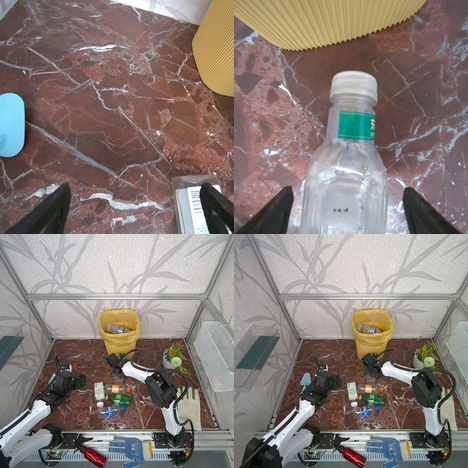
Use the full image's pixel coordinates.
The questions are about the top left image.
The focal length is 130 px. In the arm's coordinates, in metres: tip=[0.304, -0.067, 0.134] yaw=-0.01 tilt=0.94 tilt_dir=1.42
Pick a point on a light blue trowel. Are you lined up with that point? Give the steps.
Light blue trowel: at (0, 125)
Spot straight below the gripper: (119, 189)
Error right in the image ≈ -0.185 m
Error up in the image ≈ 0.083 m
Image right, in the arm's axes = (cos(yaw), sin(yaw)) = (cos(-0.01), sin(-0.01)) = (1.000, -0.010)
Image up, in the arm's axes = (-sin(yaw), cos(yaw)) = (0.010, 1.000)
Move = error right × image right + error up × image up = -0.185 × (1.000, -0.010) + 0.083 × (0.010, 1.000) = (-0.184, 0.085) m
New position = tip + move = (0.304, -0.067) + (-0.184, 0.085) = (0.120, 0.018) m
Length of the move = √((-0.184)² + 0.085²) = 0.203 m
Lined up (within 0.02 m)? 0.203 ≥ 0.02, so no
